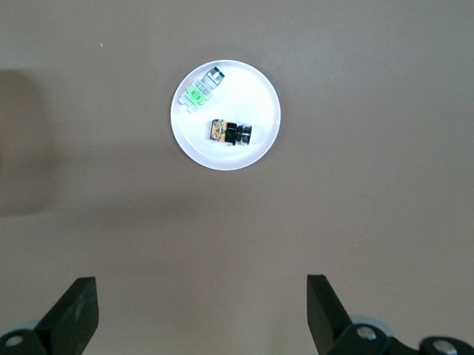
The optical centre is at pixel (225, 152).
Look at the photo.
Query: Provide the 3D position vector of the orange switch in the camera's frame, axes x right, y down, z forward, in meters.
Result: 0.010, -0.034, 0.591
